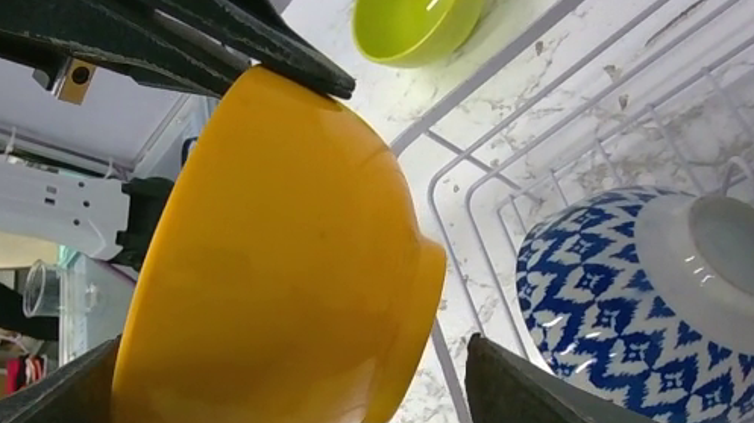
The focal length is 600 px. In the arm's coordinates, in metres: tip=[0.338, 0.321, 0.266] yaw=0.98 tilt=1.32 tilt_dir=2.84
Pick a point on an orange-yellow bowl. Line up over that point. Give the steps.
Orange-yellow bowl: at (289, 288)
Spot straight below the gripper: (652, 411)
Offset right in the image: about 0.026 m (as if seen from straight overhead; perspective puts the point's pixel left of the landing spot)
Offset up in the image: about 0.006 m
Image right, in the arm's axes = (cos(yaw), sin(yaw)) = (cos(0.98), sin(0.98)) = (0.557, 0.830)
Image up, in the arm's axes = (-sin(yaw), cos(yaw)) = (-0.830, 0.557)
Move = offset right * image right + offset up * image up = 0.026 * (0.557, 0.830) + 0.006 * (-0.830, 0.557) = (0.010, 0.025) m
Target = tip + move = (0.338, 0.321) + (0.010, 0.025) = (0.348, 0.346) m
Length of the move = sqrt(0.010^2 + 0.025^2) = 0.027 m
Lined up before moving (within 0.02 m)? 0.027 >= 0.02, so no
